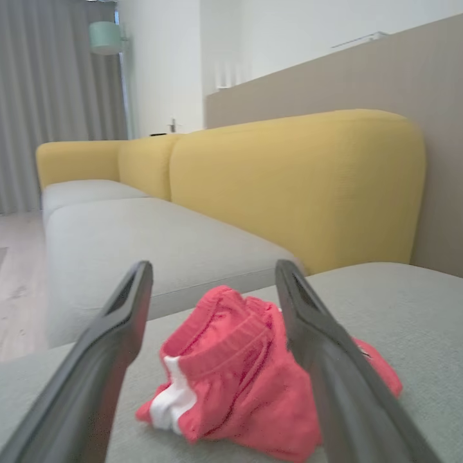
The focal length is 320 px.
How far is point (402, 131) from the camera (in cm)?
73.0
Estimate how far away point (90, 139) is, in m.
3.267
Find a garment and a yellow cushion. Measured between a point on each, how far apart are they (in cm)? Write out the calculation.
Garment: pixel (235, 396), depth ≈ 21.4 cm
Yellow cushion: pixel (310, 179), depth ≈ 76.6 cm
Offset in the image plane ≈ 34.7 cm
Depth offset = 76.6 - 21.4 = 55.2 cm
Distance = sqrt(offset in the image plane^2 + depth offset^2) = sqrt(34.7^2 + 55.2^2) = 65.2 cm
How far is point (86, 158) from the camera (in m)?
2.537
